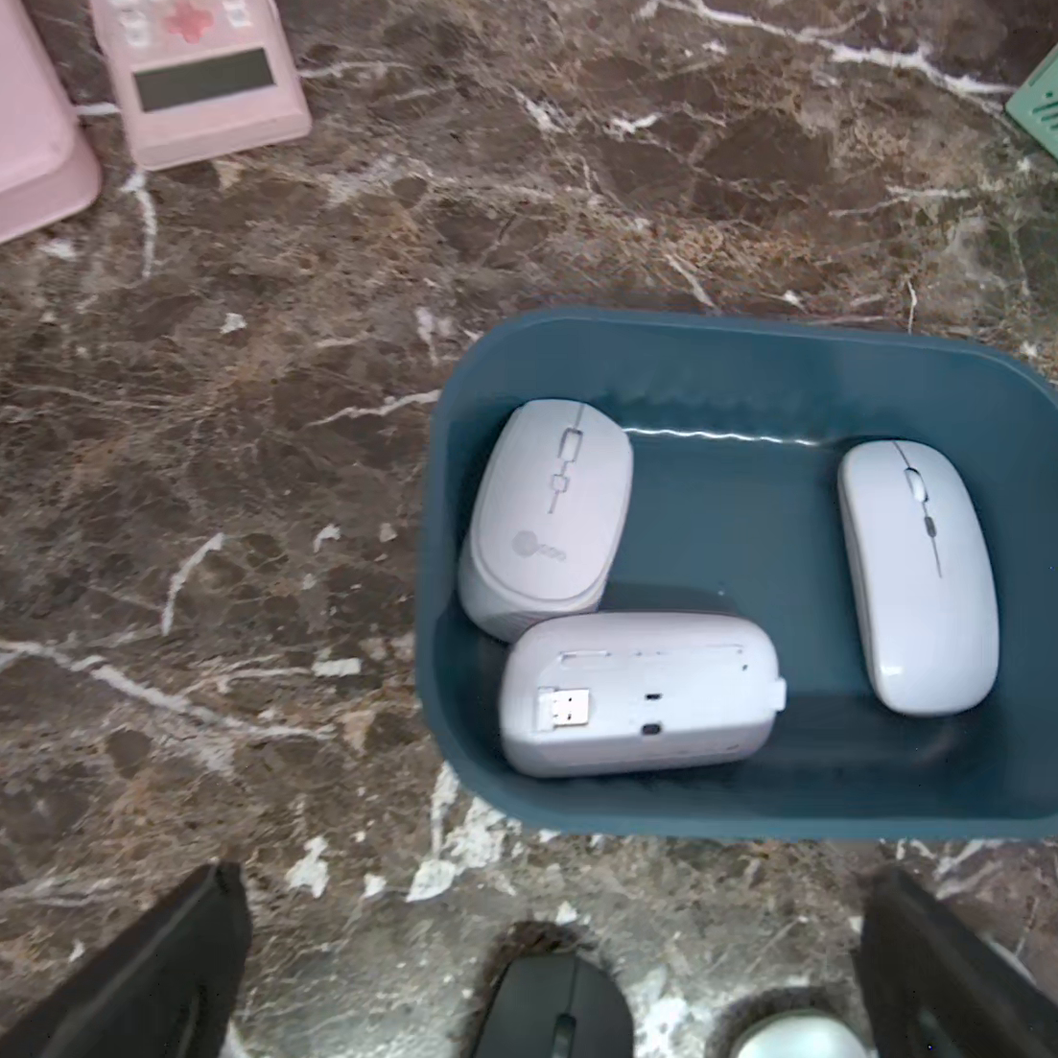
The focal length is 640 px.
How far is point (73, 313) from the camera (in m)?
0.28
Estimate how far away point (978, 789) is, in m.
0.24
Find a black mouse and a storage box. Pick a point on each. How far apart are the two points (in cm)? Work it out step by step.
Black mouse: pixel (552, 1053), depth ≈ 21.7 cm
Storage box: pixel (743, 406), depth ≈ 28.1 cm
Offset across the image ≈ 23.3 cm
Depth offset = 28.1 - 21.7 = 6.4 cm
Straight-line distance = √(offset across the image² + depth offset²) = √(23.3² + 6.4²) = 24.2 cm
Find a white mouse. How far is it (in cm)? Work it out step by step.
Pixel: (909, 518)
Edges: (899, 440), (945, 713)
Apparent span = √((945 - 899)² + (713 - 440)²) = 277 px
Actual span ≈ 10.9 cm
Depth = focal length · actual span / apparent span = 640 · 10.9 / 277 = 25.2 cm
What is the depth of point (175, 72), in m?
0.29
